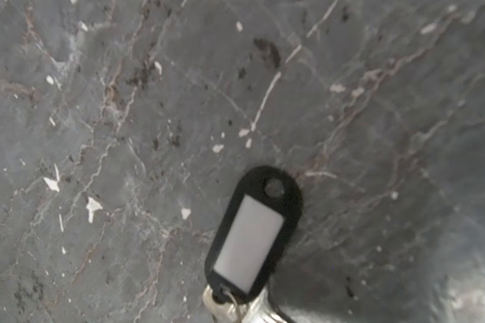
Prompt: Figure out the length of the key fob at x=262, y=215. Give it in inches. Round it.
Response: about 2 in

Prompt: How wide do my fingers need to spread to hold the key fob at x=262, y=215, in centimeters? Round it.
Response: about 2 cm

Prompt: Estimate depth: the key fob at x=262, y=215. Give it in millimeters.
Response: about 99 mm

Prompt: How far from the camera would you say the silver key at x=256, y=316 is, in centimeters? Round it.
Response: about 11 cm

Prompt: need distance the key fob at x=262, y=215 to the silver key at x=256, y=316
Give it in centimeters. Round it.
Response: about 4 cm

